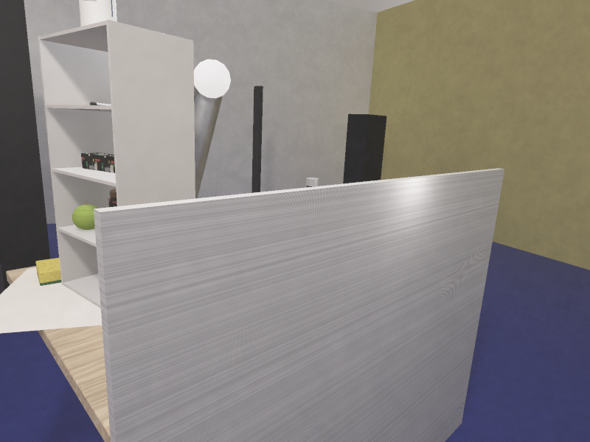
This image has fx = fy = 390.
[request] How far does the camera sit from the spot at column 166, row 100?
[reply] ~80.9 cm
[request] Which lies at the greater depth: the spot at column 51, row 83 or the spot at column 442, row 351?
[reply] the spot at column 442, row 351
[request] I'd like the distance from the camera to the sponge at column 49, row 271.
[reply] ~99.6 cm
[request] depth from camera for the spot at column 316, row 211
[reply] ~65.3 cm
